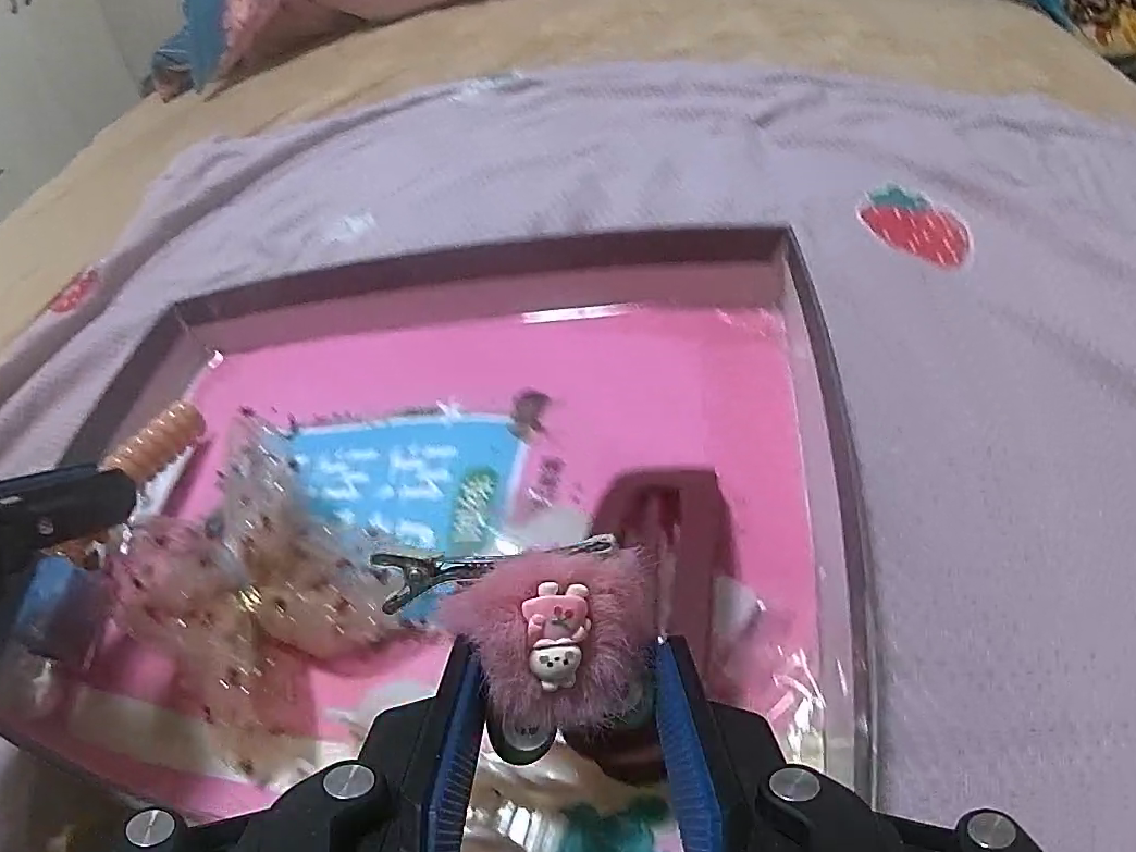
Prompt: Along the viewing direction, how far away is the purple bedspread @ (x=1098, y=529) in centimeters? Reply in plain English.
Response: Close to 16.5 centimeters.

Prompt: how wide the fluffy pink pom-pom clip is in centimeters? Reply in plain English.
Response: Probably around 3.2 centimeters.

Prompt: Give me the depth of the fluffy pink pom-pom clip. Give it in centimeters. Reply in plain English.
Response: The depth is 11.5 centimeters.

